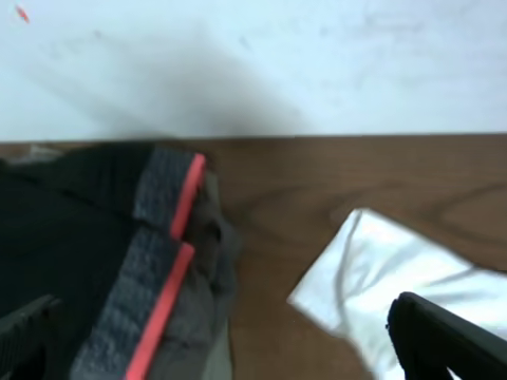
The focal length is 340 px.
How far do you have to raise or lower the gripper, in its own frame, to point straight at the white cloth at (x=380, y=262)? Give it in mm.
down 137
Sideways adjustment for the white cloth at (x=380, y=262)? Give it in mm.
right 148
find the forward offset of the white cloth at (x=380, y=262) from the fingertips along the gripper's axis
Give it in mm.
198
